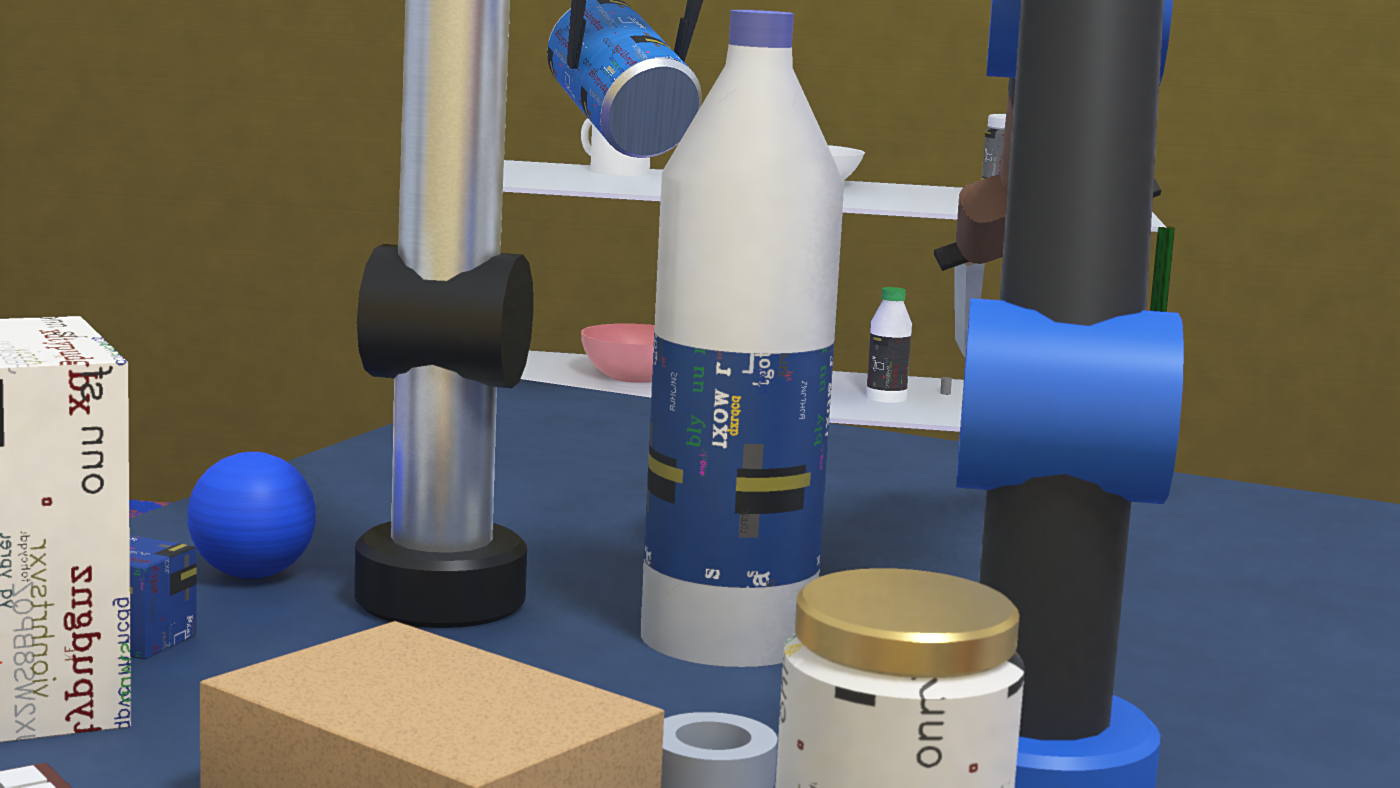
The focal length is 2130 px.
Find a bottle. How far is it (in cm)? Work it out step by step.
Pixel: (741, 361)
Edge pixels: (654, 334), (833, 342)
Apparent size = sqrt((833 - 654)**2 + (342 - 334)**2) = 179 px
Physical size ~ 8.6 cm
Distance from the camera = focal length * physical size / apparent size = 2130 * 8.6 / 179 = 102.3 cm
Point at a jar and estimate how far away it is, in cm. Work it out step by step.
Pixel: (900, 684)
Edge pixels: (782, 674), (1022, 689)
Apparent size = sqrt((1022 - 782)**2 + (689 - 674)**2) = 240 px
Physical size ~ 7.9 cm
Distance from the camera = focal length * physical size / apparent size = 2130 * 7.9 / 240 = 70.1 cm
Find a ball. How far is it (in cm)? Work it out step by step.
Pixel: (251, 515)
Edge pixels: (206, 560), (296, 470)
Apparent size = sqrt((296 - 206)**2 + (560 - 470)**2) = 127 px
Physical size ~ 6.5 cm
Distance from the camera = focal length * physical size / apparent size = 2130 * 6.5 / 127 = 109.0 cm
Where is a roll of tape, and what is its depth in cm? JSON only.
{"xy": [717, 752], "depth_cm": 87.3}
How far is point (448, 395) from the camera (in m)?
1.056
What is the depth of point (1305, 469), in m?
3.797
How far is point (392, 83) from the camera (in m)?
3.804
